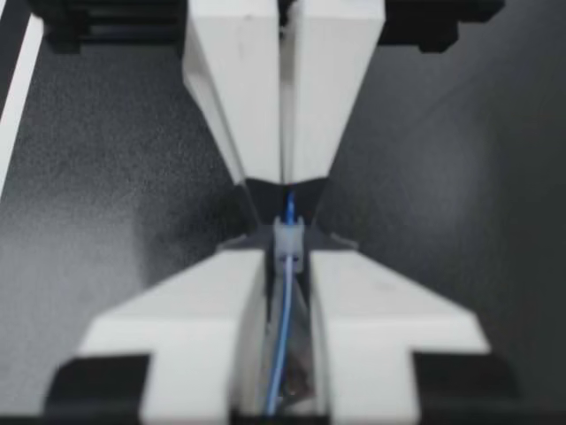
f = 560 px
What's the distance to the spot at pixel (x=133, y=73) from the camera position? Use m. 0.339
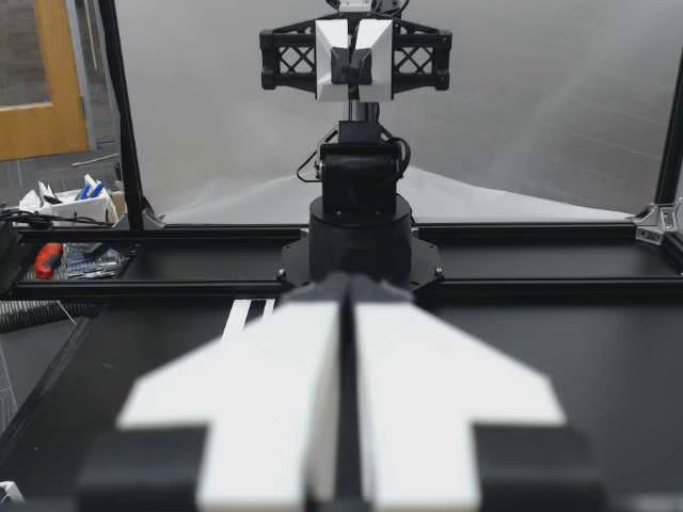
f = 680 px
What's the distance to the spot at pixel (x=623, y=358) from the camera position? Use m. 0.655
